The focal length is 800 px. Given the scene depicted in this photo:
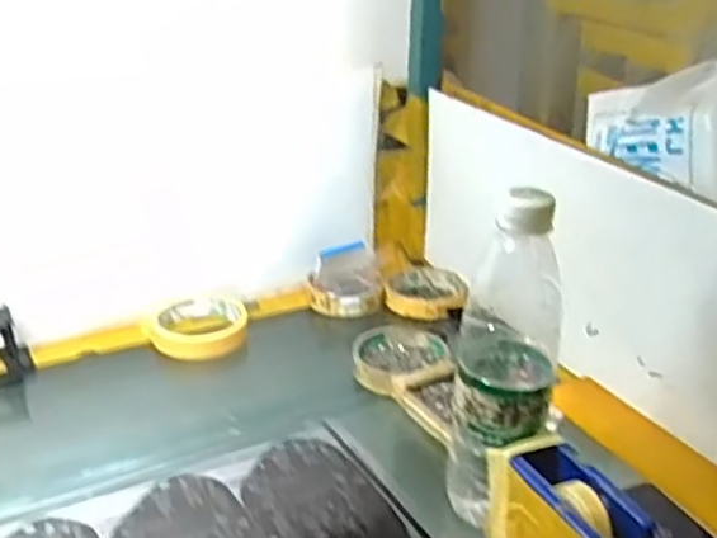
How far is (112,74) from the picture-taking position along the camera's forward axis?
869mm

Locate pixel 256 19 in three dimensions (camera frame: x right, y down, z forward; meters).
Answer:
(-0.112, -0.276, 0.884)

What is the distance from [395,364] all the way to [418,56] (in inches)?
13.39

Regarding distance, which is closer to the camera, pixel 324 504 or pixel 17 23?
pixel 324 504

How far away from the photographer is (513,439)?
496mm

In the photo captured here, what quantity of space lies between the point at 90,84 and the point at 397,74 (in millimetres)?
334

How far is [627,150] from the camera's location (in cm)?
63.7

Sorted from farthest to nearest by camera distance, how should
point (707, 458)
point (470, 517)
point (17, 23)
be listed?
point (17, 23) > point (707, 458) > point (470, 517)

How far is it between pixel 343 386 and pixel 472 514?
292 mm

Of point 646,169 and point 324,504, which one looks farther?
point 646,169

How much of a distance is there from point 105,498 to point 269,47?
526 mm

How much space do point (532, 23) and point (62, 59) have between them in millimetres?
552

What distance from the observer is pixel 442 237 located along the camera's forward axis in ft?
2.93

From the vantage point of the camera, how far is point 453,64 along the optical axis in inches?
40.44

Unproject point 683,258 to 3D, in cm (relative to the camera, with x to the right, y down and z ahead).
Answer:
(24.0, -0.8, 58.8)

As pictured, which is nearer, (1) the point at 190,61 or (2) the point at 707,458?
(2) the point at 707,458

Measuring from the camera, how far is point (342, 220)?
90.2 centimetres

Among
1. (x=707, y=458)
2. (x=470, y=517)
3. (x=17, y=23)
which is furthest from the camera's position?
(x=17, y=23)

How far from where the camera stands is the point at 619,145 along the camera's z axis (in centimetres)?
64.8

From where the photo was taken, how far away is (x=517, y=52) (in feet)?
3.34

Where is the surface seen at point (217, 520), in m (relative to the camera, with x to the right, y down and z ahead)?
(-0.095, 0.170, 0.539)

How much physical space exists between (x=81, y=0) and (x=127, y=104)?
11.7cm

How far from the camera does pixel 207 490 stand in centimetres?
57.0
